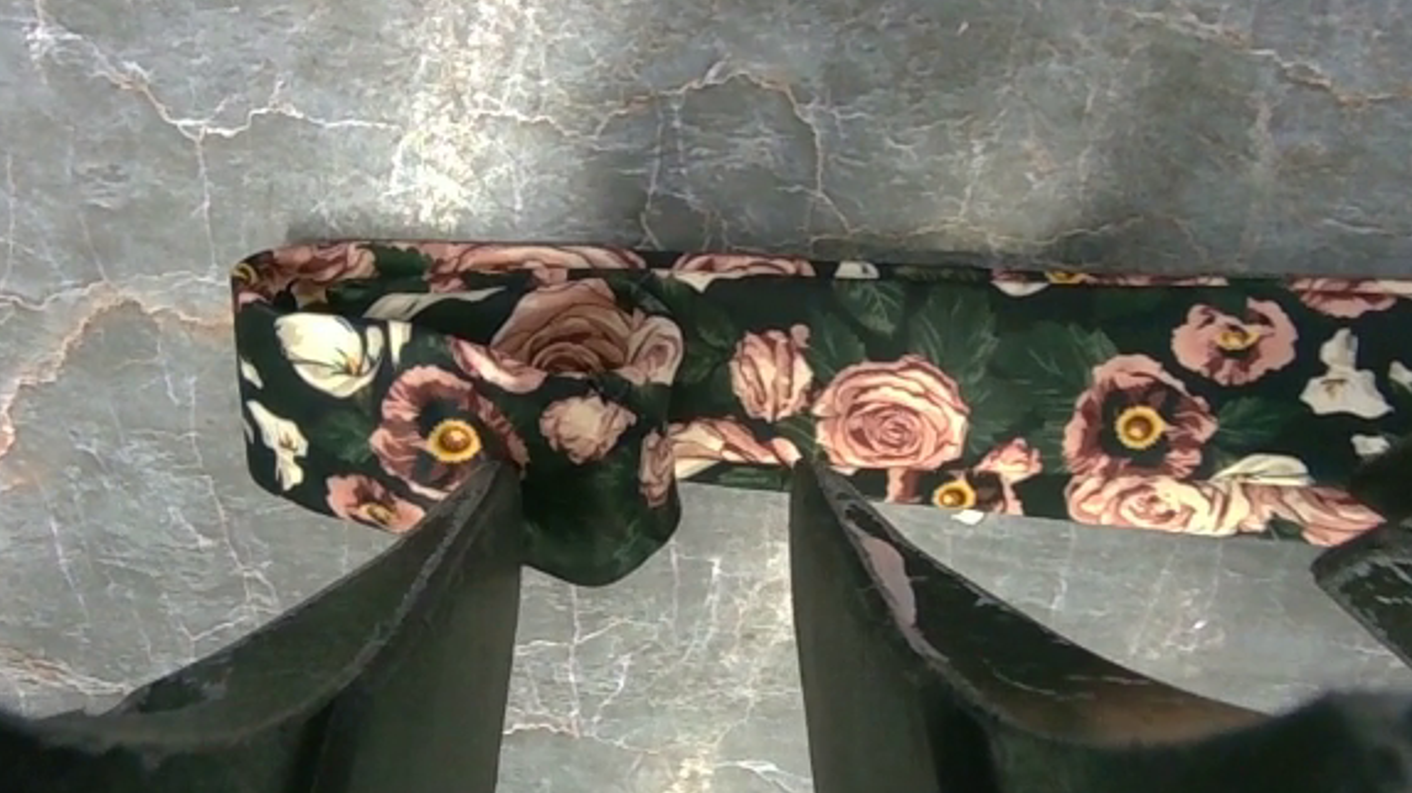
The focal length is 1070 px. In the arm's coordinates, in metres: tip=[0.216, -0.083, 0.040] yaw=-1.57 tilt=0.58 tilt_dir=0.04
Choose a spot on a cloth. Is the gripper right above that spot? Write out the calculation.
Cloth: at (1102, 400)
Spot straight below the gripper: (650, 487)
Error right in the picture ≈ 0.069 m
Error up in the picture ≈ 0.006 m
Picture right, in the arm's axes = (cos(yaw), sin(yaw)) = (cos(-1.57), sin(-1.57)) = (0.001, -1.000)
Picture up, in the arm's axes = (-sin(yaw), cos(yaw)) = (1.000, 0.001)
Move = error right · picture right + error up · picture up = 0.069 · (0.001, -1.000) + 0.006 · (1.000, 0.001) = (0.006, -0.069) m
New position = tip + move = (0.216, -0.083) + (0.006, -0.069) = (0.222, -0.152) m
Distance to move = √(0.006² + (-0.069)²) = 0.069 m
Lined up (within 0.02 m)? 0.069 ≥ 0.02, so no
